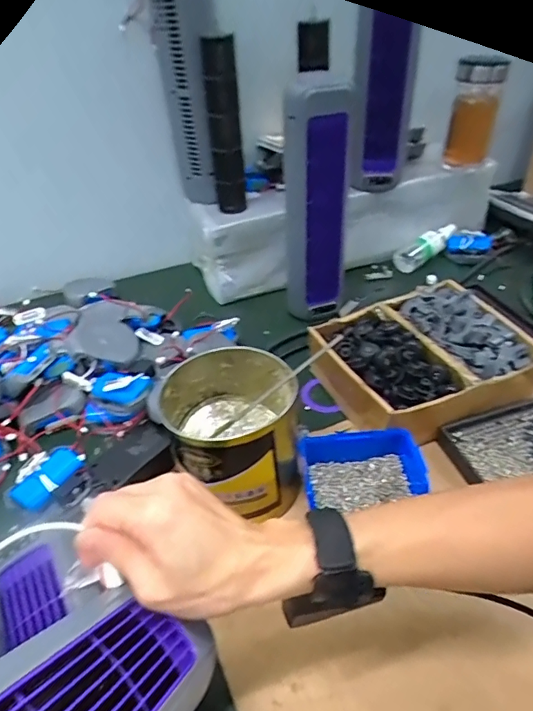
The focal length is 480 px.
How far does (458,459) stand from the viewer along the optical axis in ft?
1.602

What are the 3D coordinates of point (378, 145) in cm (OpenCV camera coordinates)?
(18.7, -35.2, 81.5)

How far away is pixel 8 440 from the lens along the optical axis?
1.715 feet

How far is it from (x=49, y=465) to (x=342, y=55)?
659 millimetres

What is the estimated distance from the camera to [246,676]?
36.1cm

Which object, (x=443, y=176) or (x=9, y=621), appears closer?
(x=9, y=621)

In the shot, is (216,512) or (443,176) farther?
(443,176)

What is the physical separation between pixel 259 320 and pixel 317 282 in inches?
4.59

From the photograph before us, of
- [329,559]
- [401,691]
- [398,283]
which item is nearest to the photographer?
[329,559]

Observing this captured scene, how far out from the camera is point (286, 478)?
48.1 cm

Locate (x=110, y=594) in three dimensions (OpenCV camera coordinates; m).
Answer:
(-0.093, 0.143, 0.289)

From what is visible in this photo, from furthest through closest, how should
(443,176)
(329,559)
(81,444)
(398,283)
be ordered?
(443,176) > (398,283) > (81,444) > (329,559)

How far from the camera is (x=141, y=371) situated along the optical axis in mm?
560

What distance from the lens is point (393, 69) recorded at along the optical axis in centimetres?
68.9

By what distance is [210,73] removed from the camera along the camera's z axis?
614 mm

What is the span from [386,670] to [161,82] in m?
0.727

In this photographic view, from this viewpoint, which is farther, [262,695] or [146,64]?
[146,64]

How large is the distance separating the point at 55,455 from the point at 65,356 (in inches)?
4.86

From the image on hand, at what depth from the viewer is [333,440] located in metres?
0.479

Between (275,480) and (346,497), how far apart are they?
0.262 feet

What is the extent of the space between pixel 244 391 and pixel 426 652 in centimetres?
27.3

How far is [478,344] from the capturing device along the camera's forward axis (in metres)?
0.543

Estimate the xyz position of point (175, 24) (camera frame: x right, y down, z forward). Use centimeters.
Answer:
(-11.3, -40.8, 59.8)
